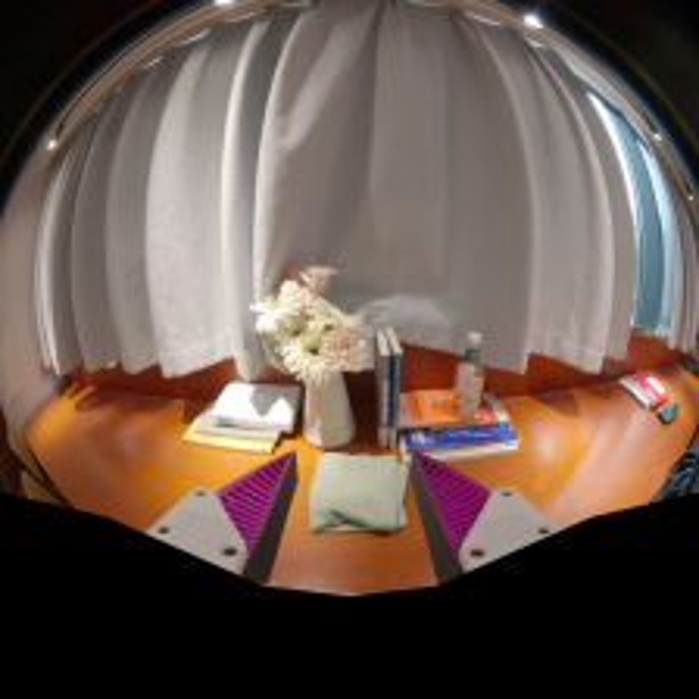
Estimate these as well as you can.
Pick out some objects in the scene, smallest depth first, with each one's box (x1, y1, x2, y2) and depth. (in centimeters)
- folded green cloth: [309, 452, 409, 530]; 48.2 cm
- flower bouquet: [253, 265, 365, 449]; 49.8 cm
- white book: [424, 440, 518, 462]; 54.6 cm
- upright book: [374, 331, 390, 449]; 55.2 cm
- clear glass bottle: [456, 334, 484, 415]; 56.6 cm
- blue book: [403, 424, 518, 452]; 57.4 cm
- white vase: [303, 371, 356, 449]; 59.6 cm
- yellow book: [184, 415, 278, 452]; 61.2 cm
- orange book: [399, 390, 509, 431]; 65.9 cm
- white book: [193, 409, 281, 440]; 66.0 cm
- white book: [209, 381, 300, 434]; 67.1 cm

